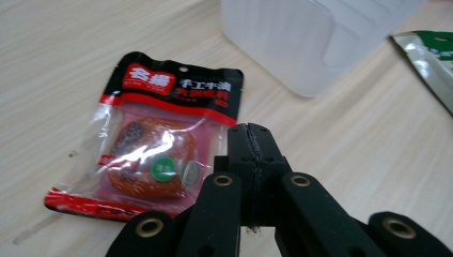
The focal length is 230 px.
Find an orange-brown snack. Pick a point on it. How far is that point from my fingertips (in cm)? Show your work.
Where the fingertips would meet: at (246, 144), depth ≈ 11.4 cm
Orange-brown snack: at (153, 151), depth ≈ 16.5 cm
Ahead = object depth − fingertip depth = 16.5 − 11.4 = 5.1 cm
Right of the fingertips ≈ -6.2 cm
Down from the fingertips ≈ 0.9 cm
Straight-line distance = √(ahead² + right² + down²) = √(5.1² + (-6.2)² + 0.9²) = 8.1 cm
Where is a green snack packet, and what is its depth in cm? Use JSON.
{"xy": [426, 45], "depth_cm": 26.0}
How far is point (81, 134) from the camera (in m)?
0.19
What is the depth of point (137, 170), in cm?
15.9
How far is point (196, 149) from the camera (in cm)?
17.3
